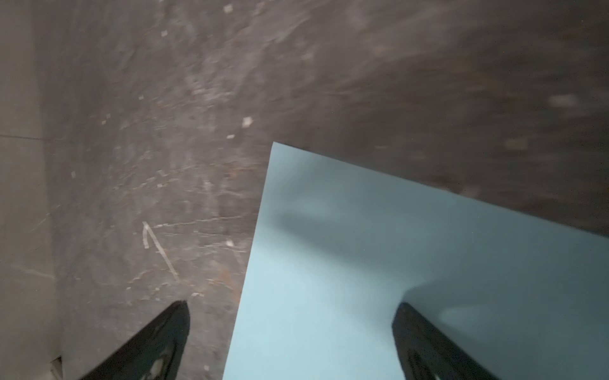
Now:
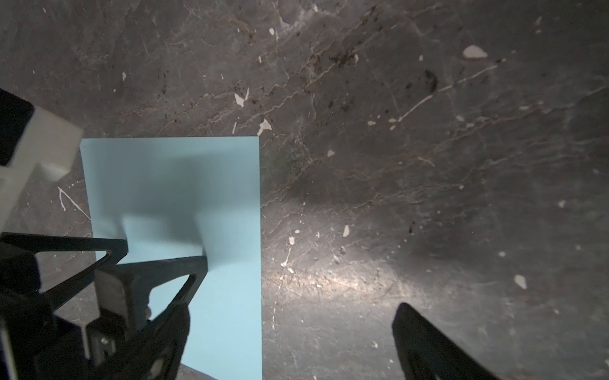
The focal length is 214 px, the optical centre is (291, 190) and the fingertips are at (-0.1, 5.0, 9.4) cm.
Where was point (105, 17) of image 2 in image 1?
[237, 48]
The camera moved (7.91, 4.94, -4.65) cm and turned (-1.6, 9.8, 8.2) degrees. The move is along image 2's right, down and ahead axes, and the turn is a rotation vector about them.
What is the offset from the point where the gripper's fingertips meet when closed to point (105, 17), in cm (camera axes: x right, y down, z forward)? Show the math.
Match in image 1: (237, 48)
Lens distortion: small
Without the rotation = (237, 48) rotated by (1.6, -9.8, -8.2) degrees = (172, 42)
Parallax in x = 172 - 105 = 67 px
Pixels from centre = 172 - 291 = -119 px
Depth = (focal length × move right - pixels from centre × move ahead) / parallax = (214 × 7.91 - (-119) × (-4.65)) / 67 = (1692.74 - 553.35) / 67 = 1139.39 / 67 = 17.0 cm
Right of the camera ≈ -14.8 cm
Down from the camera ≈ -13.0 cm
Offset = (right, down, depth) - fingertips = (-14.8, -13.0, 17.0) - (-0.1, 5.0, 9.4) = (-14.7, -18.0, 7.6) cm
Would closing now pinch that exact spot? no
